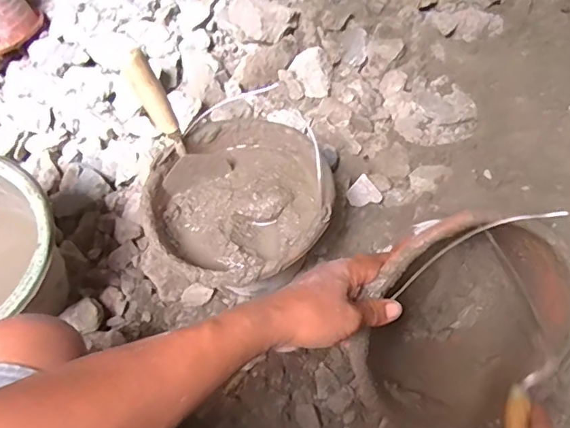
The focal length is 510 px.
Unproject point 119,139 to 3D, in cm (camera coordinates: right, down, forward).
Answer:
(-31.7, -14.2, 100.4)

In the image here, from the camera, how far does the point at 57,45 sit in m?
1.139

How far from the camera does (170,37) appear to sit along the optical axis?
3.763ft

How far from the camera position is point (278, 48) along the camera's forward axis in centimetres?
104.6

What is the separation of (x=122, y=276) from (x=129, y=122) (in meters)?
0.356

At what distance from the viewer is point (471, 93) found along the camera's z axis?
3.112 feet

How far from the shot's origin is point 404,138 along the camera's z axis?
89.3 centimetres

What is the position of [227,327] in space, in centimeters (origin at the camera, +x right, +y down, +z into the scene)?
(-4.6, 9.1, 40.6)

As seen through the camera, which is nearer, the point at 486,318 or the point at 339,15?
the point at 486,318

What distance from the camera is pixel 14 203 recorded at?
0.763 meters

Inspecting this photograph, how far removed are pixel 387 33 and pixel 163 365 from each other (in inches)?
35.83

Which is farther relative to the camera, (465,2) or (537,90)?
(465,2)

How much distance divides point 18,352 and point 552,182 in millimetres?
754

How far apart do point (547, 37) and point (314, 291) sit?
0.891 m

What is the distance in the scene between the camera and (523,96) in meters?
0.923

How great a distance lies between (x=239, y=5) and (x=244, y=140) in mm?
453

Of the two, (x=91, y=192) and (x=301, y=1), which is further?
(x=301, y=1)

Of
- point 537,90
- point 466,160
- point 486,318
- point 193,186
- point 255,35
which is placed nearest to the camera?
point 486,318

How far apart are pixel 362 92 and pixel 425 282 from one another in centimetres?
46.4

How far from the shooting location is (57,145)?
3.265 feet

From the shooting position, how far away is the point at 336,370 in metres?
0.676

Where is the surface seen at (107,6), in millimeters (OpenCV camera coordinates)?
(-406, -473, 1205)

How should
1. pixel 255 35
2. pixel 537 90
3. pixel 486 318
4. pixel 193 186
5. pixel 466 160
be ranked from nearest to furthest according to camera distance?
pixel 486 318 < pixel 193 186 < pixel 466 160 < pixel 537 90 < pixel 255 35
